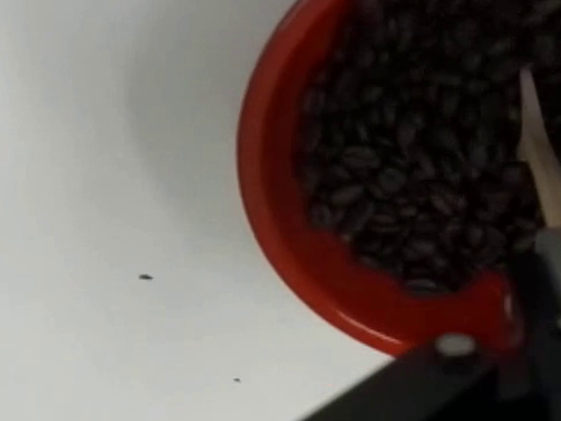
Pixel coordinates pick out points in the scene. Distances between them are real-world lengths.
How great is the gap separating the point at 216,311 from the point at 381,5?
0.161 metres

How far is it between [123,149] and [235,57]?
0.192 ft

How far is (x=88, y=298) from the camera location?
370 millimetres

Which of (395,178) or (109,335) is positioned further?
(109,335)

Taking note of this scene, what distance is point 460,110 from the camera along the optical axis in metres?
0.266

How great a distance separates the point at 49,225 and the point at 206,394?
10.7 cm

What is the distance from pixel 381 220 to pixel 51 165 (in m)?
0.126

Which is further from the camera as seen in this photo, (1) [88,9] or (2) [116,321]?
(2) [116,321]

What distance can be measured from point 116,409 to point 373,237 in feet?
0.595

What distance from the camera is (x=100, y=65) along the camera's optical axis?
30.2cm

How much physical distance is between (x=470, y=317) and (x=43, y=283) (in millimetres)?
178

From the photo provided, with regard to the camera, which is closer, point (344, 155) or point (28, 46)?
point (344, 155)

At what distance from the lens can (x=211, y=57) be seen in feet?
0.961

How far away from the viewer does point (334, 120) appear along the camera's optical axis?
0.898ft

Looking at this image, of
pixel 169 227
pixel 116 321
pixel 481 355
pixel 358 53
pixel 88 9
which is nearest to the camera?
pixel 481 355

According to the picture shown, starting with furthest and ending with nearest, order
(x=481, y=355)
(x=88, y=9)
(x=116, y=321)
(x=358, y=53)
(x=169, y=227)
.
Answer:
(x=116, y=321) → (x=169, y=227) → (x=88, y=9) → (x=358, y=53) → (x=481, y=355)

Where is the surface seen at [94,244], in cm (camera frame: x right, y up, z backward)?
(-7.1, -1.3, -35.2)

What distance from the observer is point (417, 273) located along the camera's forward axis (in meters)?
0.293

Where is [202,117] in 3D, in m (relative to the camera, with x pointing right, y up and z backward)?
(-0.027, 0.033, -0.308)

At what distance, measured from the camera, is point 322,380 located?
0.382m

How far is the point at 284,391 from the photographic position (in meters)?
0.390

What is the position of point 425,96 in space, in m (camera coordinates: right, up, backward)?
(0.046, 0.036, -0.267)

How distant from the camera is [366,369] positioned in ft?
1.230
